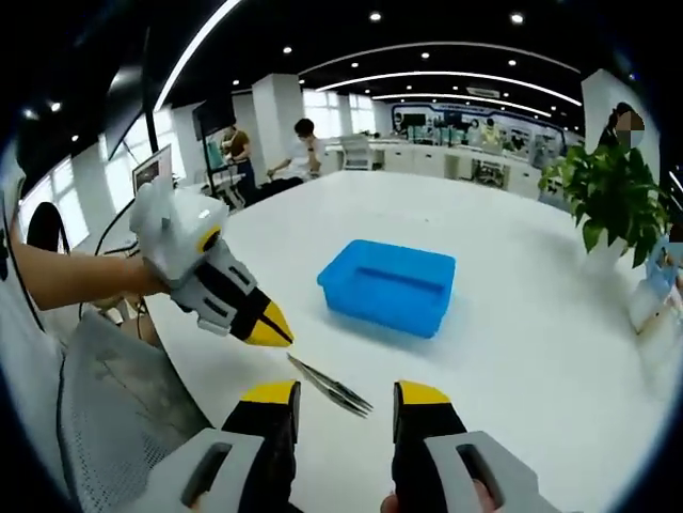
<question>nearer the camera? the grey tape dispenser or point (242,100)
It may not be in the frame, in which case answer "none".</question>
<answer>none</answer>
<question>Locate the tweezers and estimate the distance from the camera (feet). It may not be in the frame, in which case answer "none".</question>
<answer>(329,388), 0.7 feet</answer>
